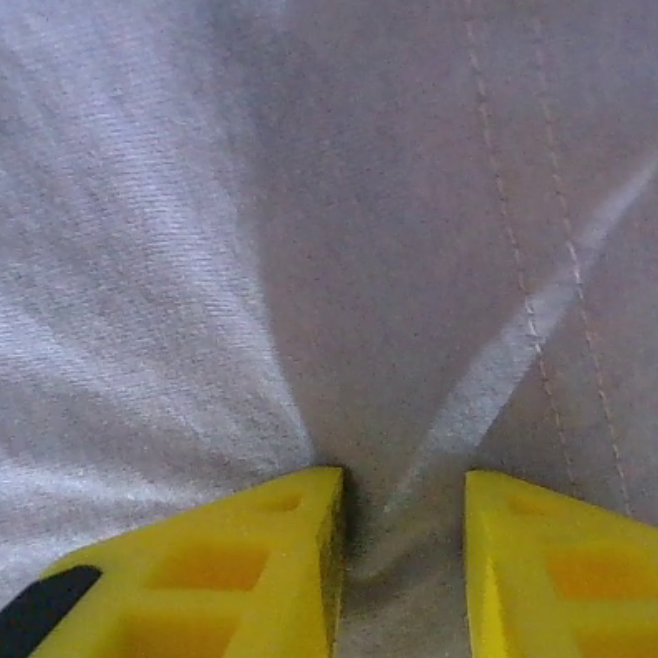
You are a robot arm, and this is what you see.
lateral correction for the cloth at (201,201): Left
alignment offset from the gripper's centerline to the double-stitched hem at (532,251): 1.6 cm to the right, 3.7 cm up
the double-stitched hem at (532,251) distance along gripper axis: 0.5 cm
